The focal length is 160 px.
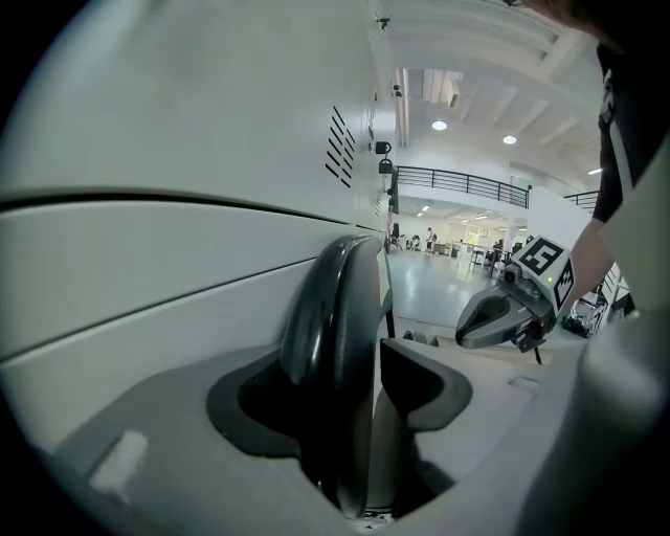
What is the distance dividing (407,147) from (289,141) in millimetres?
7951

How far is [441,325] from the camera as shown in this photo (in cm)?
121.0

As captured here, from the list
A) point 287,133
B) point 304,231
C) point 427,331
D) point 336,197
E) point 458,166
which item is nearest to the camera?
point 287,133

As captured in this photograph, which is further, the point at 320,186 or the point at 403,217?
the point at 403,217

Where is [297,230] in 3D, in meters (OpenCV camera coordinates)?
(-0.024, -0.019, 0.093)

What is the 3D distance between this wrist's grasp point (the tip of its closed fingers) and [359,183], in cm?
18.7

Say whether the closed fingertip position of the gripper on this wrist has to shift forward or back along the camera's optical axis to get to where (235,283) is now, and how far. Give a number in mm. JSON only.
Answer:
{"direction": "back", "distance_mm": 53}

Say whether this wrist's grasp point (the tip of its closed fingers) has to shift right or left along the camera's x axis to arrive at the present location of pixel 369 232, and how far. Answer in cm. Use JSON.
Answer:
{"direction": "right", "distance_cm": 5.8}

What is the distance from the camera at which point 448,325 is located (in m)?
1.208

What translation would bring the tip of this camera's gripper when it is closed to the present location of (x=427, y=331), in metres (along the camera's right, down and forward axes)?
(0.752, 0.532, 1.063)

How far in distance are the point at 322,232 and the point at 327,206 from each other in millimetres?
22

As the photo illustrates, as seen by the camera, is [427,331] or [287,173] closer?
[287,173]

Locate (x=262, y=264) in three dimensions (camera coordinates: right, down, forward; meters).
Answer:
(-0.036, 0.001, 0.071)

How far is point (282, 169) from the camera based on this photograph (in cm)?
7.0

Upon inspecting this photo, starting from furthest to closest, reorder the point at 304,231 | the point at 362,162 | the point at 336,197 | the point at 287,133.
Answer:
the point at 362,162, the point at 336,197, the point at 304,231, the point at 287,133

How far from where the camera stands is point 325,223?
126mm

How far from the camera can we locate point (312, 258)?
0.116m

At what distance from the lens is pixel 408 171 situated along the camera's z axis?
19.434ft

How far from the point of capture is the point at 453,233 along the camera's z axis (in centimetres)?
552.6

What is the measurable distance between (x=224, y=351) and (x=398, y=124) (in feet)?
23.939

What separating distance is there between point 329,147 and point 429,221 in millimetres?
7102

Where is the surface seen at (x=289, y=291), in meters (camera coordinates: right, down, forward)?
(-0.030, 0.018, 0.095)

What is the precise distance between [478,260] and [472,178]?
11.212 ft

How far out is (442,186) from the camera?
5.493 metres

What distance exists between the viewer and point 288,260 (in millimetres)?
90

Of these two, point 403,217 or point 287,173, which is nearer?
point 287,173

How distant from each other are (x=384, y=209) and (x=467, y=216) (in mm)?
7052
